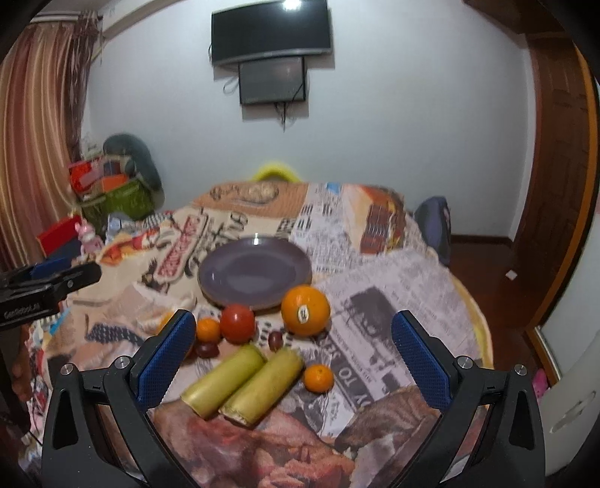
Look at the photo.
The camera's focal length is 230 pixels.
- I want the one farther from the camera, the green crate located at (116,195) or the tangerine located at (319,378).
- the green crate
- Depth comparison between the empty purple plate located at (255,271) and the red tomato located at (237,322): which is farther?
- the empty purple plate
- I need the actual distance from the red tomato located at (237,322) to the green crate located at (116,195), not the on-screen one. In inches, please.
- 58.3 inches
- Identify whichever of the surface at (253,388) and the surface at (400,143) lies farther from the camera.
- the surface at (400,143)
